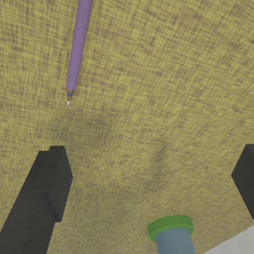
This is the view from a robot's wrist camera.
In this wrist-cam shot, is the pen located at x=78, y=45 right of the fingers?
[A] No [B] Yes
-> A
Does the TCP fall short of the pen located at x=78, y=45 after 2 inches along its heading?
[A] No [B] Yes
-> B
